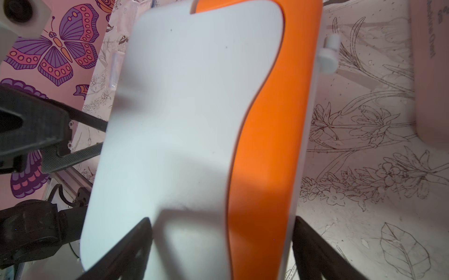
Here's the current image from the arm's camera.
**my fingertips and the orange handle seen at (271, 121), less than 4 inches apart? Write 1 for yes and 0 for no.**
1

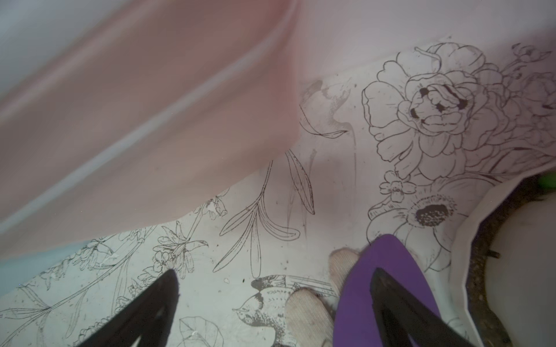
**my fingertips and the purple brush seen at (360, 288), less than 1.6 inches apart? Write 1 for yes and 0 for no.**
0

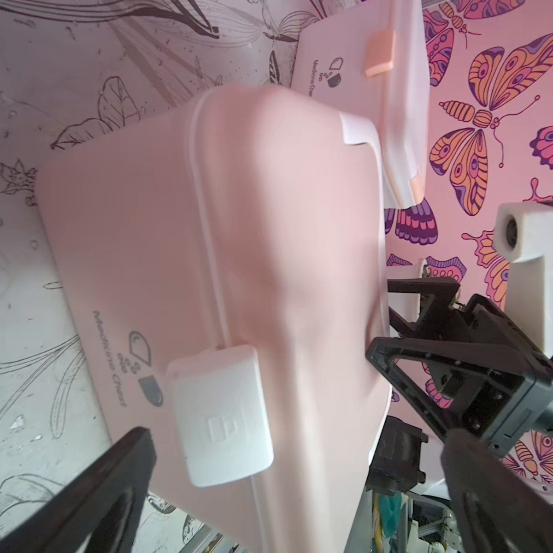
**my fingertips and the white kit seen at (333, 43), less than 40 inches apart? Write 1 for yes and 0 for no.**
1

